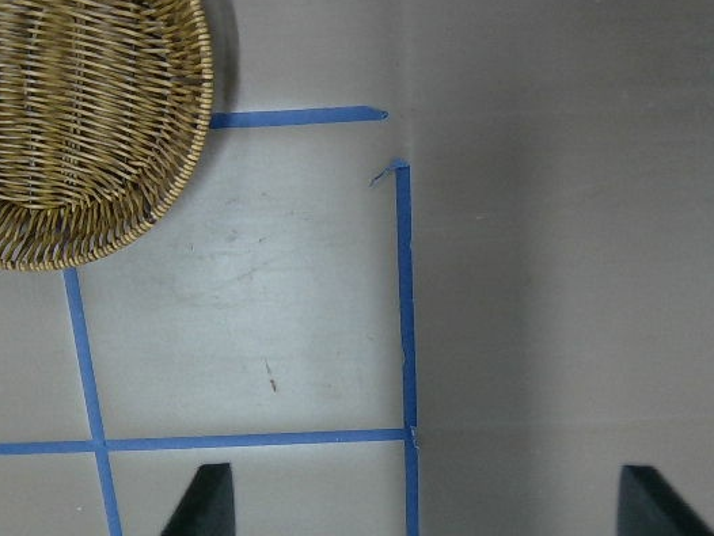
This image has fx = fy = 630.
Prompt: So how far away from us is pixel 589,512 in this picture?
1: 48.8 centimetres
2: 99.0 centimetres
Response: 1

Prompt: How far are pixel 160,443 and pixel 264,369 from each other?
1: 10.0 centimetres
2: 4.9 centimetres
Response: 1

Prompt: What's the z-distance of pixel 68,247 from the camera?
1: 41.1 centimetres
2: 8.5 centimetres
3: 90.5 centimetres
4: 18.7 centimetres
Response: 1

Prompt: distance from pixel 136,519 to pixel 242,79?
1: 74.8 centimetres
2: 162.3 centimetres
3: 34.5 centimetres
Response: 3

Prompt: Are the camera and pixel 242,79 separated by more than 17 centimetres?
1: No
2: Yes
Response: 2

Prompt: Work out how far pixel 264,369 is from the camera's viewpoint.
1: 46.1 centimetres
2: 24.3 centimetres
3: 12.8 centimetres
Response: 1

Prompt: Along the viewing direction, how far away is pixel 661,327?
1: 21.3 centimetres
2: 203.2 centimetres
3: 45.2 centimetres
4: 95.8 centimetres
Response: 3

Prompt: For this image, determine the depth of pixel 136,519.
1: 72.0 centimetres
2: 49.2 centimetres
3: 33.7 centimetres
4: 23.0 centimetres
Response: 2

